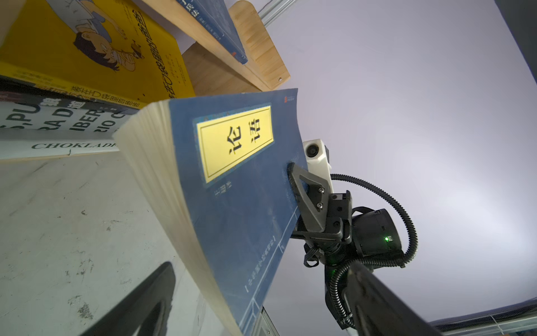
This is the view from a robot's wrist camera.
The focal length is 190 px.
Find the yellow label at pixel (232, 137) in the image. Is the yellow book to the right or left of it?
left
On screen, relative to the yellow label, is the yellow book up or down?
up
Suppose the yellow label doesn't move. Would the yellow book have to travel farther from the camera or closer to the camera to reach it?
closer
